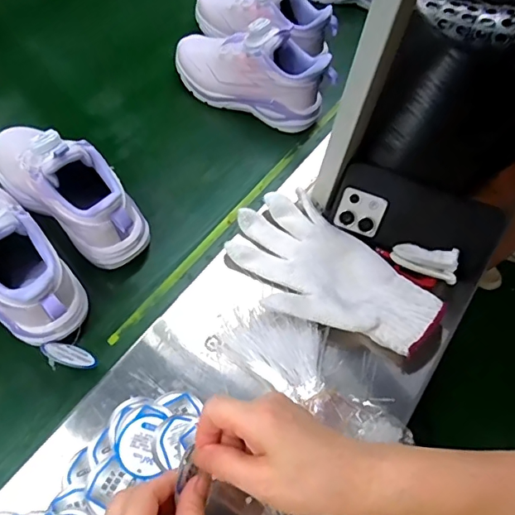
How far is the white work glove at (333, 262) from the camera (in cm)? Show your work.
Edges: (238, 212), (411, 349)
Physical size across the line of sight ≈ 21.7 cm
Size in the image = √((411 − 238)² + (349 − 212)²) = 221 px
Focal length ≈ 480 px
Distance from the camera = focal length × physical size / size in the image = 480 × 21.7 / 221 = 47.1 cm
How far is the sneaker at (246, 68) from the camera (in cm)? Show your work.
Edges: (176, 46), (322, 99)
Physical size across the line of sight ≈ 19.5 cm
Size in the image = √((322 − 176)² + (99 − 46)²) = 155 px
Distance from the camera = focal length × physical size / size in the image = 480 × 19.5 / 155 = 60.4 cm
